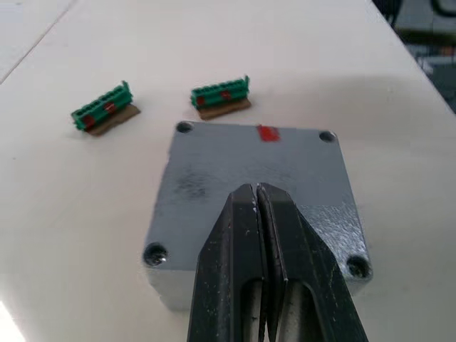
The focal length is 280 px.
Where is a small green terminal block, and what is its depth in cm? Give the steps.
Pixel: (94, 113)
Endpoints: (75, 124), (129, 91)
Apparent size = sqrt((129 - 75)^2 + (124 - 91)^2) = 63 px
Actual size: about 4.6 cm
Depth = focal length * actual size / apparent size = 280 * 4.6 / 63 = 20.4 cm
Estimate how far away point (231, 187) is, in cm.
11.1
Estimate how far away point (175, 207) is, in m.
0.10
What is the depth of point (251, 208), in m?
0.08
